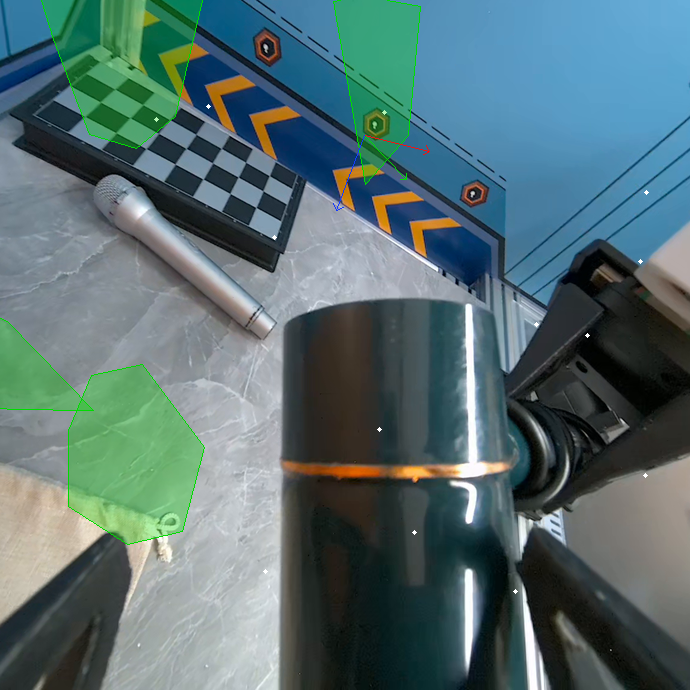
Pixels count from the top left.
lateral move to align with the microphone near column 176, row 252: 0.164 metres to the left
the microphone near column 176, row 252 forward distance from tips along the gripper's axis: 0.362 metres
